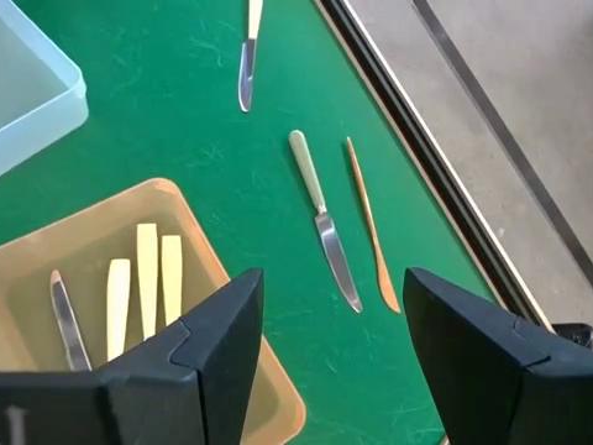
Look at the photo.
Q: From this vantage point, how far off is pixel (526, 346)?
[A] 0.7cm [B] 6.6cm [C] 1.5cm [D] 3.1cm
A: B
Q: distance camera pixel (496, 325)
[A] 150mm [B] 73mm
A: B
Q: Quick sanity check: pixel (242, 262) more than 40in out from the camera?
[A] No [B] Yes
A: A
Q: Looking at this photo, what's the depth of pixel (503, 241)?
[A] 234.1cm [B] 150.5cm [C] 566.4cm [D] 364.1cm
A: B
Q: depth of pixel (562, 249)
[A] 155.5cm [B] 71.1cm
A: A
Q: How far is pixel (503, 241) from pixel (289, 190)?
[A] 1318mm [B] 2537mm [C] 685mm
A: A
